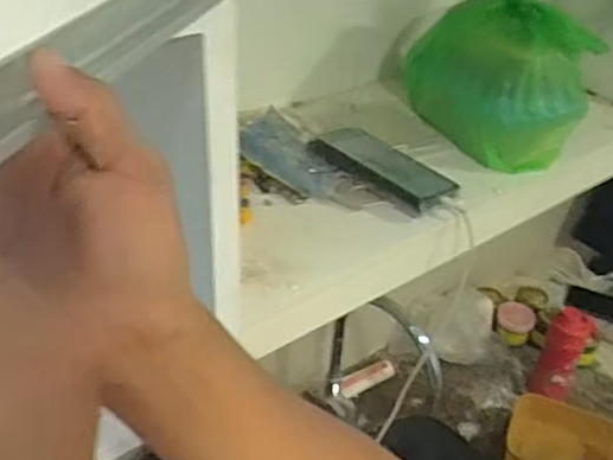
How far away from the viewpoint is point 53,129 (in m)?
0.297

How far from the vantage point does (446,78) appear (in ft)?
2.801

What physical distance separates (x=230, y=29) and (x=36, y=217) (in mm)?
206

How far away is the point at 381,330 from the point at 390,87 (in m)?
0.677

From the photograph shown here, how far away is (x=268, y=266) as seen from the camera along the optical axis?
0.683m

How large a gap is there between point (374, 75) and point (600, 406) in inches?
34.41

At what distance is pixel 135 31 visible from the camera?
35.6 cm

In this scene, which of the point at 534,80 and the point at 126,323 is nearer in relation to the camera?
the point at 126,323

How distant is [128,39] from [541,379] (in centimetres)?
130.4

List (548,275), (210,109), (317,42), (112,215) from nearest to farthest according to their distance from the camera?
(112,215) < (210,109) < (317,42) < (548,275)

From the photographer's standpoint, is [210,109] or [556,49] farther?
[556,49]

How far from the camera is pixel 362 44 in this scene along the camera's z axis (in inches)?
38.51

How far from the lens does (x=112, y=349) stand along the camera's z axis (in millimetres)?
282

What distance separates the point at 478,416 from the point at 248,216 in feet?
2.792

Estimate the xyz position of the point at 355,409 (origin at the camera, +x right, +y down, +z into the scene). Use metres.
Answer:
(0.089, 0.329, 1.277)

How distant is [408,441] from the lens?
172.9cm

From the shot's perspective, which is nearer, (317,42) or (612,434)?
(317,42)

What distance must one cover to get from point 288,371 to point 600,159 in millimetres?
681

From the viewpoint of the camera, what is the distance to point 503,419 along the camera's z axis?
53.28 inches

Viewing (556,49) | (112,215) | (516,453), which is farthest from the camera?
(516,453)

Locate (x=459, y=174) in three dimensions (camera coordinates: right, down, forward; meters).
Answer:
(0.179, -0.064, 0.812)

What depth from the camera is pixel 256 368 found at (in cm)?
34.9

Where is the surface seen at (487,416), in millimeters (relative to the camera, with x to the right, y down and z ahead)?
(360, 371, 1374)
